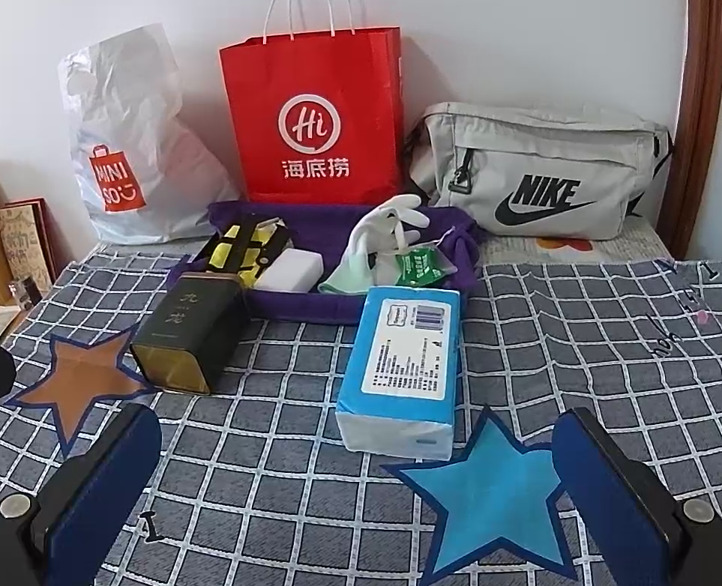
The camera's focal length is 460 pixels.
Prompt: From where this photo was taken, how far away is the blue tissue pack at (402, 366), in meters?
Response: 0.368 meters.

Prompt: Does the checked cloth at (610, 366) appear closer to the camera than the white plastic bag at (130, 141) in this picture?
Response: Yes.

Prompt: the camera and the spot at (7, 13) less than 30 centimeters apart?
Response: No.

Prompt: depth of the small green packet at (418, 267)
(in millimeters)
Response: 520 millimeters.

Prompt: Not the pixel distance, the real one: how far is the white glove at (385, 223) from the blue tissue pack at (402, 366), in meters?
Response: 0.254 meters.

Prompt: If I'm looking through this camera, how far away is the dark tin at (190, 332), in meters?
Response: 0.408 meters.

